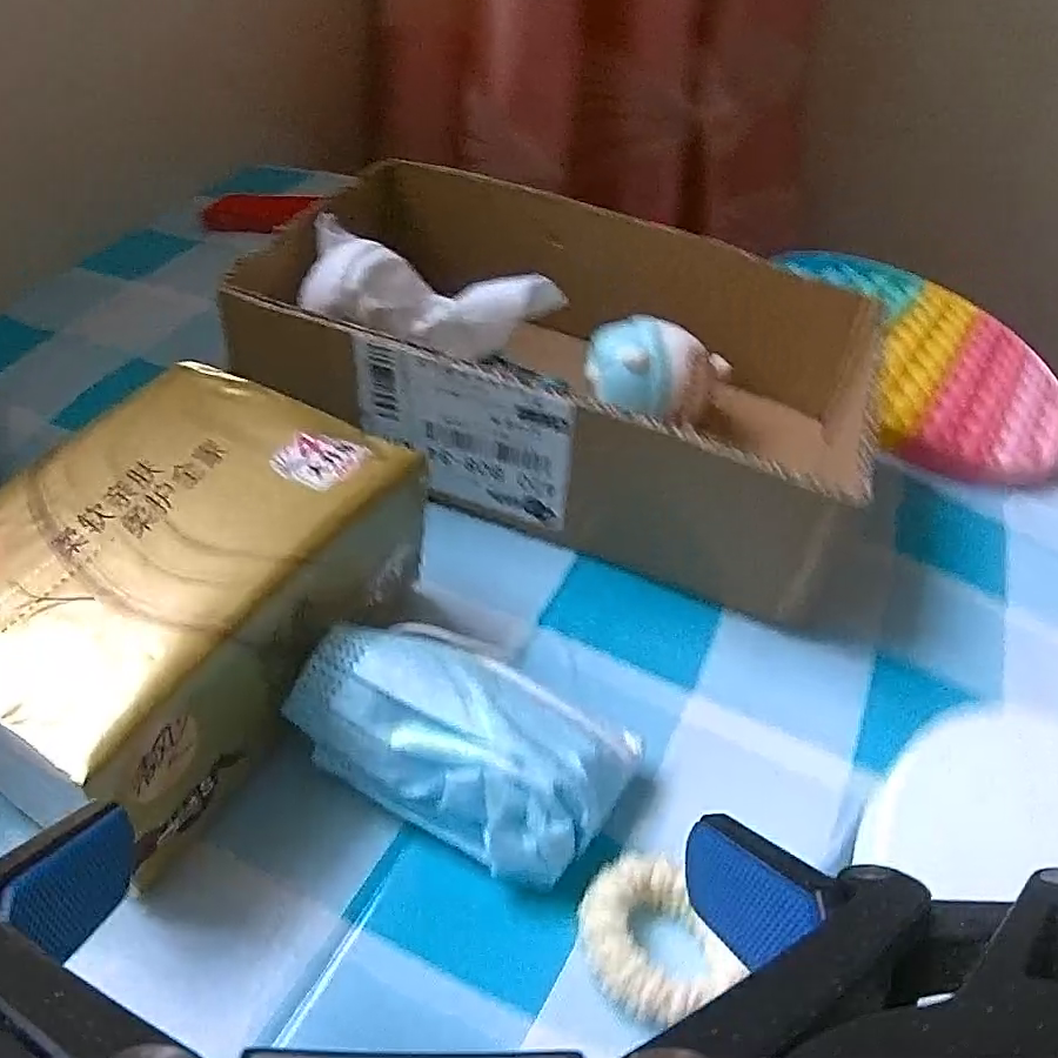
1. If the cream scrunchie tows the blue mask behind it, which way is the pair heading in the image, left or right?
right
2. Suppose I flip the picture like a mirror. Where does the blue mask land relative to the cream scrunchie: left or right?
right
